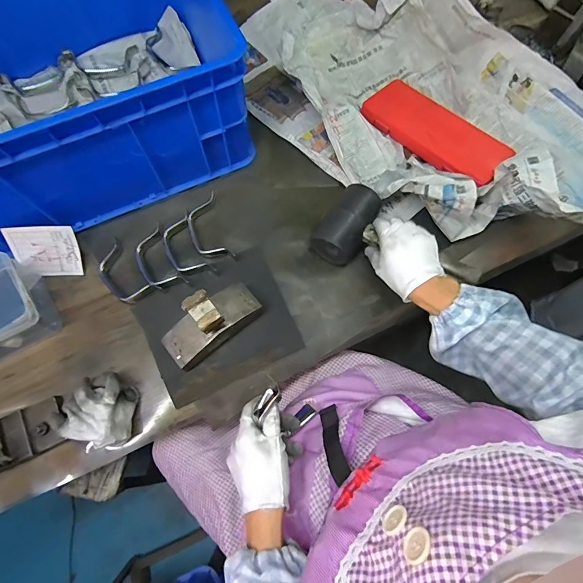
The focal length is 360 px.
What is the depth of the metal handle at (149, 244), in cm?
55.6
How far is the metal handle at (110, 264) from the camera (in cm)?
55.4
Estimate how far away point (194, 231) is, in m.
0.577
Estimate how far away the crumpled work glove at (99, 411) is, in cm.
48.1
